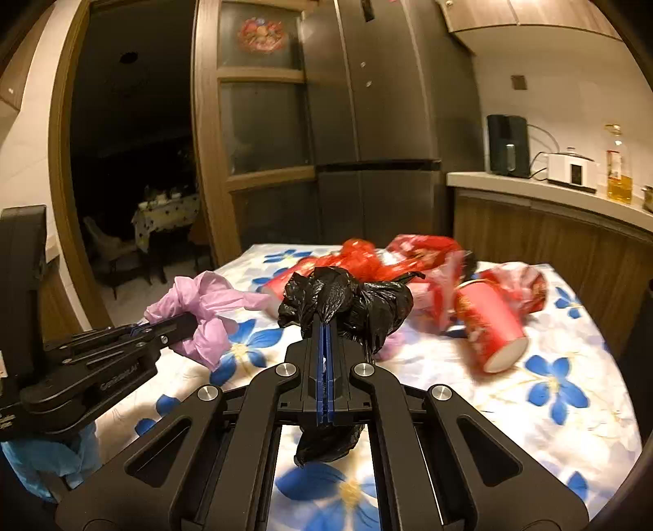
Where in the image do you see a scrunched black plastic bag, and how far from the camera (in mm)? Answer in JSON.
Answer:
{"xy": [347, 302], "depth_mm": 130}

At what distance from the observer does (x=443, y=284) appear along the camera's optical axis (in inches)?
9.10

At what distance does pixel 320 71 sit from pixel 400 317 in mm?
1316

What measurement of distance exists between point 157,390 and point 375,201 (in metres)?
1.008

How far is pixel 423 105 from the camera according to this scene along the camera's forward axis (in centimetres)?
69.6

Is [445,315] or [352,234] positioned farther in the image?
[352,234]

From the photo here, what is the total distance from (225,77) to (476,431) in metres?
1.390

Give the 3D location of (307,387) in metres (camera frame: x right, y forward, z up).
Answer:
(-0.006, 0.079, -0.045)

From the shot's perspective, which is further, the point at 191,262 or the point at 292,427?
the point at 191,262

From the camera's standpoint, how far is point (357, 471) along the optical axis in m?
0.132

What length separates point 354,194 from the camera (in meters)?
1.121

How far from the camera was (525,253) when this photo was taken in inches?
26.55

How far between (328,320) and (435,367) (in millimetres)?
167

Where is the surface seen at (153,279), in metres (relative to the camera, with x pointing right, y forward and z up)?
(-1.801, 2.180, -0.204)

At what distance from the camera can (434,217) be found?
2.771 feet

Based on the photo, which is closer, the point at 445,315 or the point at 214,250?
the point at 445,315

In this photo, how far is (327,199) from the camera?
130.5 cm

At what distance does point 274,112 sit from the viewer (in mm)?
1178
